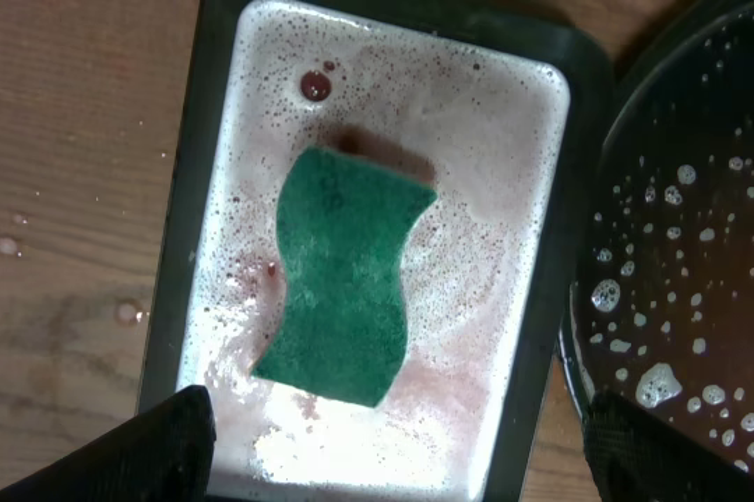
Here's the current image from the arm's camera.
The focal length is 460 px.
### What's the z-distance of the sponge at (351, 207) from the camera (cm)? Tell me briefly.
About 21.0 centimeters from the camera.

### Quick one: is the sponge leftward of the tool tip? Return a boolean.
true

